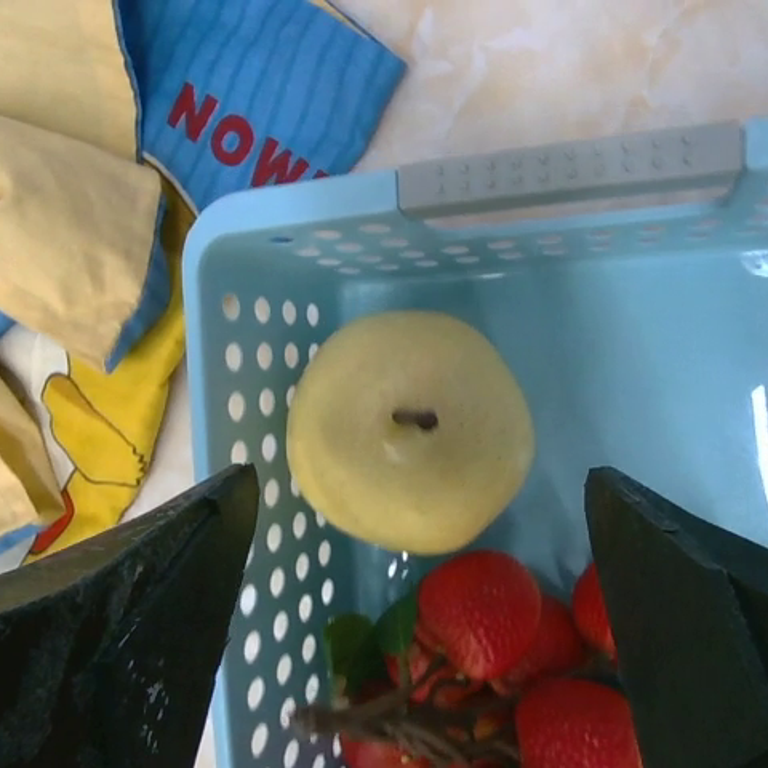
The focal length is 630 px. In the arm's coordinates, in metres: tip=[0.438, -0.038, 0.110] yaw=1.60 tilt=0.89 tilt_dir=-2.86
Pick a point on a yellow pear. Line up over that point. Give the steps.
Yellow pear: pixel (412, 431)
Where the gripper would land: (434, 468)
Offset right in the picture ≈ -0.005 m
Offset up in the picture ≈ 0.009 m
Picture right, in the arm's axes = (cos(yaw), sin(yaw)) = (cos(1.60), sin(1.60)) = (-0.029, 1.000)
Picture up, in the arm's axes = (-sin(yaw), cos(yaw)) = (-1.000, -0.029)
Move = offset right × picture right + offset up × picture up = -0.005 × (-0.029, 1.000) + 0.009 × (-1.000, -0.029) = (-0.009, -0.005) m
Target = tip + move = (0.438, -0.038) + (-0.009, -0.005) = (0.429, -0.043) m
Length of the move = √((-0.009)² + (-0.005)²) = 0.010 m
Lined up to begin with (within 0.02 m)? 0.010 < 0.02, so yes
